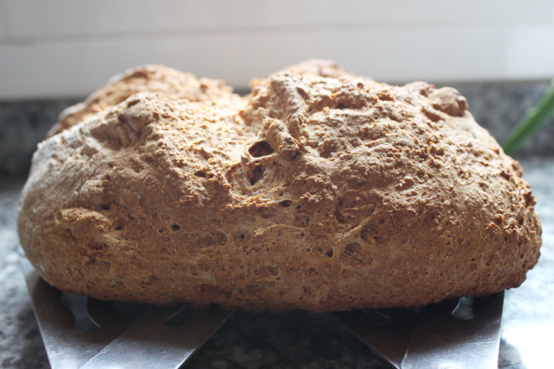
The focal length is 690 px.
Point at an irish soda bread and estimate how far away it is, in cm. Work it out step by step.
Position in the image: (276, 193)
Edges: (27, 189), (534, 201)
Size in pixels = sqrt((534 - 27)^2 + (201 - 189)^2) = 507 px
Real size: about 20.0 cm
Depth = focal length * real size / size in pixels = 690 * 20.0 / 507 = 27.2 cm
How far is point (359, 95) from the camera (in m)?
0.284
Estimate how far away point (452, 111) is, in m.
0.301
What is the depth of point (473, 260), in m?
0.268
